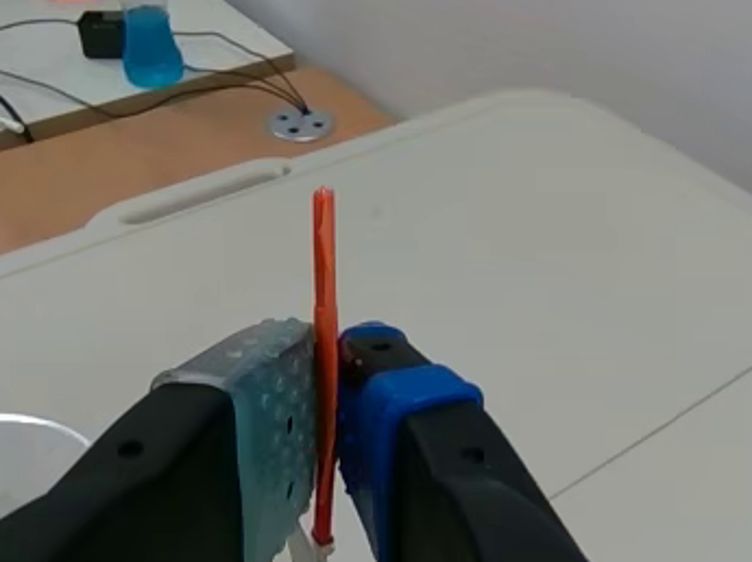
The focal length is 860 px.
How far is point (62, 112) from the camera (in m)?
0.921
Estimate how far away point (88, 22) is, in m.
0.991
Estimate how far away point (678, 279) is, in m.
0.461
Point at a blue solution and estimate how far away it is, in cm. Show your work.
Pixel: (151, 57)
Endpoints: (144, 8), (157, 85)
Apparent size = √((157 - 144)² + (85 - 8)²) = 78 px
Physical size ≈ 8.4 cm
Distance = focal length · physical size / apparent size = 860 · 8.4 / 78 = 92.6 cm
